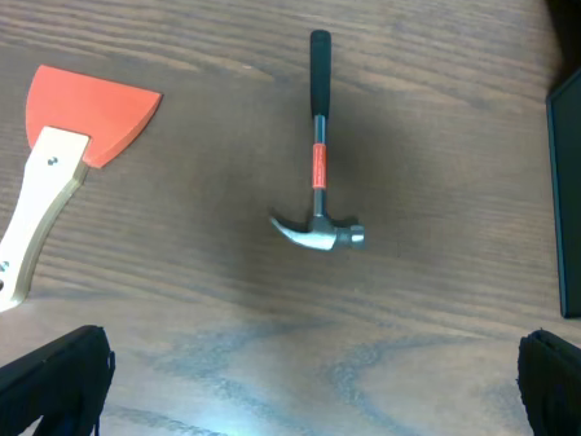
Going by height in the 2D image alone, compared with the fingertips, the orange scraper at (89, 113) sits higher.
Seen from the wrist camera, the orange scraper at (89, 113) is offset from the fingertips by 16.8 centimetres to the left.
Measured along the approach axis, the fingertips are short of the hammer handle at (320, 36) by 30.2 centimetres.
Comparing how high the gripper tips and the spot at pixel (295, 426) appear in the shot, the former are higher.
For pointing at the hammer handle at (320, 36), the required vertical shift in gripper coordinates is up.
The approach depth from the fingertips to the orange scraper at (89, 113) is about 23.7 centimetres.
